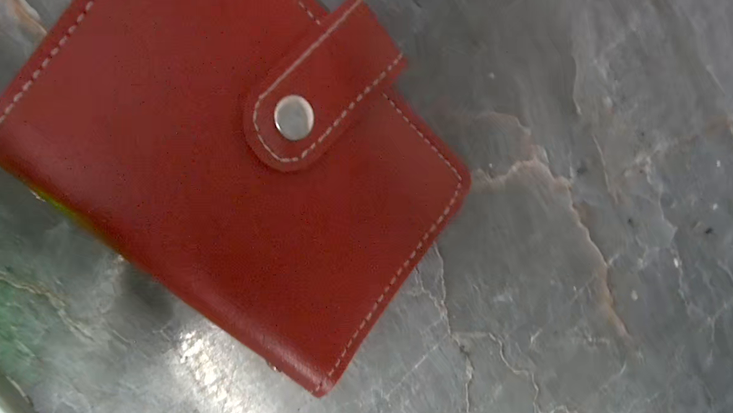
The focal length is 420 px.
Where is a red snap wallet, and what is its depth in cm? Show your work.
Pixel: (218, 153)
Opposite edges: (72, 1), (421, 259)
Size in pixels = √((421 - 72)² + (259 - 1)²) = 434 px
Physical size ≈ 11.0 cm
Distance = focal length · physical size / size in pixels = 420 · 11.0 / 434 = 10.6 cm
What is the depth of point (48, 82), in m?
0.099
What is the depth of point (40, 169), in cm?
10.2
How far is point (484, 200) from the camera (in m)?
0.136
